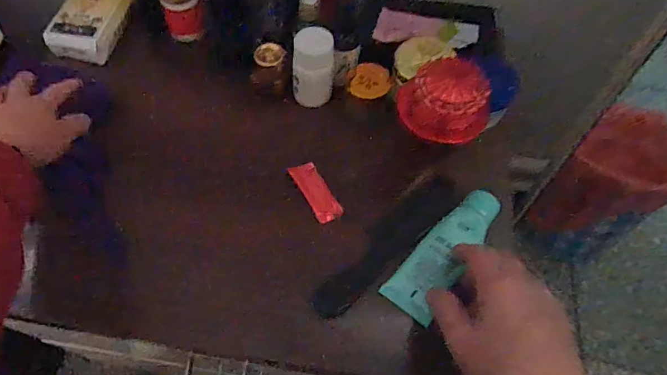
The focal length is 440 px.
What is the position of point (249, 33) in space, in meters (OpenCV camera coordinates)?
(-0.086, -0.154, 0.449)

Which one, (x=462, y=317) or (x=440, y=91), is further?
(x=440, y=91)

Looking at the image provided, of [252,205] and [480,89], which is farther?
[252,205]

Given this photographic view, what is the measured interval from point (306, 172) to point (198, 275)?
0.180 metres

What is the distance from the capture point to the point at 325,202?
1.295ft

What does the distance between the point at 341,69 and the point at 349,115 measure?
0.045 m

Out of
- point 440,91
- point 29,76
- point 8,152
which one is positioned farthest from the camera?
point 29,76

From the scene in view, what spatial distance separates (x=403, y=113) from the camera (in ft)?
1.266

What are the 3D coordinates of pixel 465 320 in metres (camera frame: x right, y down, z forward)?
(0.085, 0.086, 0.290)

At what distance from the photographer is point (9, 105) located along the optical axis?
1.269 ft

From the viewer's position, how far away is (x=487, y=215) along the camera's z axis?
0.374 meters

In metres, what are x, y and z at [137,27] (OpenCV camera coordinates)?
(-0.208, -0.170, 0.461)

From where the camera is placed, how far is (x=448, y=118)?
0.355 m

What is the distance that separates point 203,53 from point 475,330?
0.372 meters

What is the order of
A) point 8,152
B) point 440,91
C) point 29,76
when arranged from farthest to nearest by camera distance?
point 29,76 → point 440,91 → point 8,152

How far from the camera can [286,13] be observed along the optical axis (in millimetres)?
432

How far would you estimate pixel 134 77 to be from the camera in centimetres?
46.1

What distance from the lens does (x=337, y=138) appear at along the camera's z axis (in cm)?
44.7

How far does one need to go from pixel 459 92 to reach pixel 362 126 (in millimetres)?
105

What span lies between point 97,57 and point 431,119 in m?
0.347

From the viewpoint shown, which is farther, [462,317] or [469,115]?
[469,115]

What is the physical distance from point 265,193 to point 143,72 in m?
0.184

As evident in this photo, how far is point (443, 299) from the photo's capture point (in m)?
0.315
